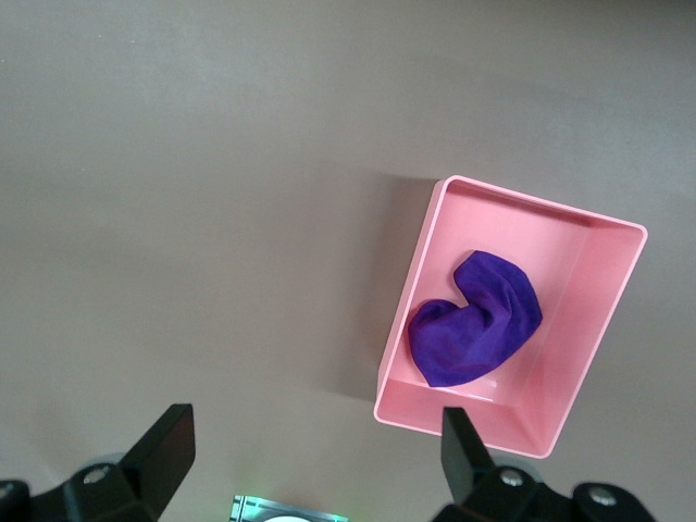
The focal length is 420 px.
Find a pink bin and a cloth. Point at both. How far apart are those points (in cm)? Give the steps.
Pink bin: pixel (595, 325), depth ≈ 51.5 cm
Cloth: pixel (477, 322), depth ≈ 55.1 cm
Difference across the image ≈ 13.5 cm
Depth difference = 55.1 - 51.5 = 3.6 cm
Distance = √(difference across the image² + depth difference²) = √(13.5² + 3.6²) = 14.0 cm
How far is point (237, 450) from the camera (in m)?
0.671
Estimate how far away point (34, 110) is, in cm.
54.8
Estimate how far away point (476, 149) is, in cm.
55.0
